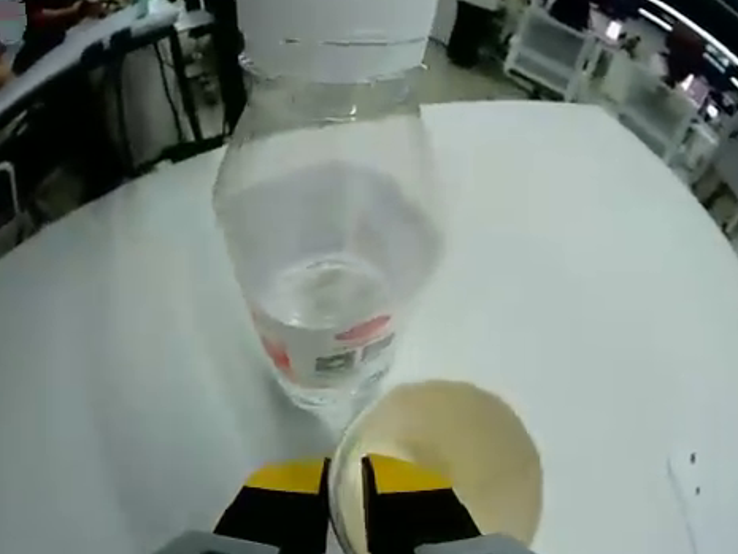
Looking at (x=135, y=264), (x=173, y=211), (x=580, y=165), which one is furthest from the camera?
(x=580, y=165)

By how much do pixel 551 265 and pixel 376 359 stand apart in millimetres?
211

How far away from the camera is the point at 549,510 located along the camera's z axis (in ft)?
0.464

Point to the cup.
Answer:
(459,456)

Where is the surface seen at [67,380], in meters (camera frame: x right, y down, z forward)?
(-0.197, 0.066, 0.147)

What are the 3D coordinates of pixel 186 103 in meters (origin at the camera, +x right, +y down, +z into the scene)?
(-0.716, -0.718, 1.085)

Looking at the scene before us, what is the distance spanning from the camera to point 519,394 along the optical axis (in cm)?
18.4

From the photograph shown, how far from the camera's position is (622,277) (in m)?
0.258

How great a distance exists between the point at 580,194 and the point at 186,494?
43.9 centimetres

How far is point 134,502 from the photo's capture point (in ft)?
0.385

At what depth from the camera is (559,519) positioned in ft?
0.451

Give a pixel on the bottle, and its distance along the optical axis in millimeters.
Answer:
(324, 202), 57 millimeters

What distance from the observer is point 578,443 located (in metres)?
0.167

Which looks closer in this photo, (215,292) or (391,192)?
(391,192)

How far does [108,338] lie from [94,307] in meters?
0.034

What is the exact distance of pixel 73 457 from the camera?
0.120 metres

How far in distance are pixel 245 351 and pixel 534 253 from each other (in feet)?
0.751

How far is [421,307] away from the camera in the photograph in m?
0.211
